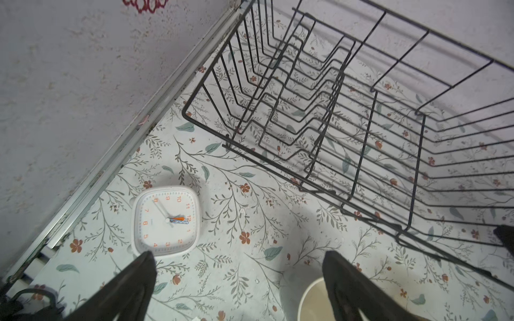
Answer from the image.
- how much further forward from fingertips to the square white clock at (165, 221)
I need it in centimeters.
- 12.1 cm
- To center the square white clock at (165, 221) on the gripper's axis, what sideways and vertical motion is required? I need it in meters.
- 0.108 m left / 0.094 m down
